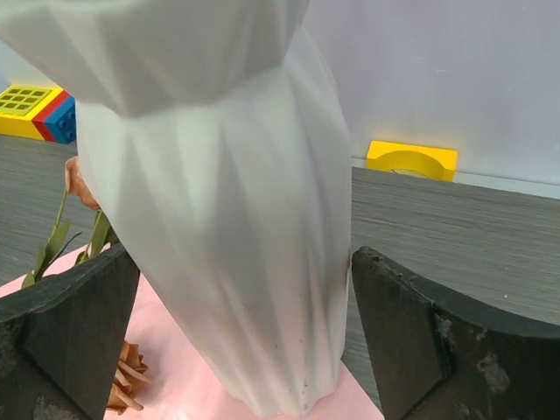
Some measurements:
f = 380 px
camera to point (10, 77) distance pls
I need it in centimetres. 47.6
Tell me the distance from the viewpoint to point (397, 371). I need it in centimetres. 10.7
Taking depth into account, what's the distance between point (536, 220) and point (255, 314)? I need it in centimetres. 27.0
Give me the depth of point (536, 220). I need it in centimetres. 30.0
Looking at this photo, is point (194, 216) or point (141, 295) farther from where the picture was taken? point (141, 295)
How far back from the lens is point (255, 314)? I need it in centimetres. 12.2
